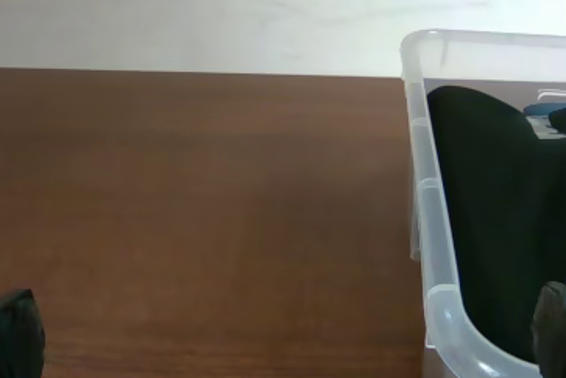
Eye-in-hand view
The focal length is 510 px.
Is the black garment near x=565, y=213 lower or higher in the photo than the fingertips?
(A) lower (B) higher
B
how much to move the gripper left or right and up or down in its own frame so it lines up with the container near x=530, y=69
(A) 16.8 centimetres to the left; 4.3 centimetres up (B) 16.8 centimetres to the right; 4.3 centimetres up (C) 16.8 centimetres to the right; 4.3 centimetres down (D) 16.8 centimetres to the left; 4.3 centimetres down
C
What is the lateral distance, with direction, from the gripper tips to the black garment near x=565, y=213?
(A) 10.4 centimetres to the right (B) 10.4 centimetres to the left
A
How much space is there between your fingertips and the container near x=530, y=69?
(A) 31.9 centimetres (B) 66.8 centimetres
A
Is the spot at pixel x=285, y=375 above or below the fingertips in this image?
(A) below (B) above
A
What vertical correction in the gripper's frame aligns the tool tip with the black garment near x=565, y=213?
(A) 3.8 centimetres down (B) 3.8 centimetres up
A
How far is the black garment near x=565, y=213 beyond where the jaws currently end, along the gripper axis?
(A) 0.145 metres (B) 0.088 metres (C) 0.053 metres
B
